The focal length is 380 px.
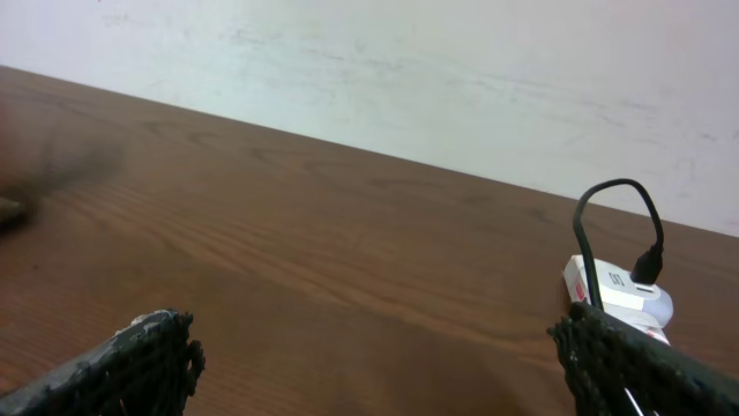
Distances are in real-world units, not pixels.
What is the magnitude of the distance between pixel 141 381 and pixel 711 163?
27.85 inches

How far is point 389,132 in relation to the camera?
634 mm

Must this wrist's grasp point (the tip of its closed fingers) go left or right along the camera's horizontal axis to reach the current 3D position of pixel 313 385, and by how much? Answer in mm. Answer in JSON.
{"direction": "left", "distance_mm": 38}

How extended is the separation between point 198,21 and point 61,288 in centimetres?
49.4

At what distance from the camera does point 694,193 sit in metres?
0.552

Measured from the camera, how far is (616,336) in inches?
2.88

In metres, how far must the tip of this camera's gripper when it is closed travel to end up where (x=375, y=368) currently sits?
0.211

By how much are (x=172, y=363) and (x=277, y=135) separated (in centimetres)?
60.7

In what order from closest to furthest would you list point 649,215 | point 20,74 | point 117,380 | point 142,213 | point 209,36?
point 117,380 → point 142,213 → point 649,215 → point 209,36 → point 20,74

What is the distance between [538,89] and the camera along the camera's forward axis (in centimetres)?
54.2

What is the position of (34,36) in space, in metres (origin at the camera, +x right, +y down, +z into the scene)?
(-0.657, -0.336, 0.736)

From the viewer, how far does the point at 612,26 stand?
48.2cm

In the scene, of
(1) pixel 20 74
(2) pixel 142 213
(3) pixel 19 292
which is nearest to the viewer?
(3) pixel 19 292

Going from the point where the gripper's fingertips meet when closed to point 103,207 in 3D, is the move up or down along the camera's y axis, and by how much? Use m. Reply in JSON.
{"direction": "up", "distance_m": 0.034}

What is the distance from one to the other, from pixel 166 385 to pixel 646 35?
622 mm

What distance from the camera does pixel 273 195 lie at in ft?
1.591

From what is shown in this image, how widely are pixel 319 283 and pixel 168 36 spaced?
0.570 metres

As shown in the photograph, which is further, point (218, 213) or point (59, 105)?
point (59, 105)

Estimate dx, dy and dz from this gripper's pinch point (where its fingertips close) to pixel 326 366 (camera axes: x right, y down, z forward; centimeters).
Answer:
(-3.0, 8.6, 18.7)

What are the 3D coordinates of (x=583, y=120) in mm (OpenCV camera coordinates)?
(319, -125, 545)

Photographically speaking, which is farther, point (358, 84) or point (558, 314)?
point (358, 84)

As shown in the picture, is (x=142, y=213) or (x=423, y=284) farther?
(x=142, y=213)

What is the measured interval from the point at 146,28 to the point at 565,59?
0.693m

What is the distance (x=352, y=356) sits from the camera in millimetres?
292

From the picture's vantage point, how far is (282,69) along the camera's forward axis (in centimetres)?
63.1

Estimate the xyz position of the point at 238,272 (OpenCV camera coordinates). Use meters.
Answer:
(-0.122, 0.063, 0.358)

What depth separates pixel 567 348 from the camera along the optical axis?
85 millimetres
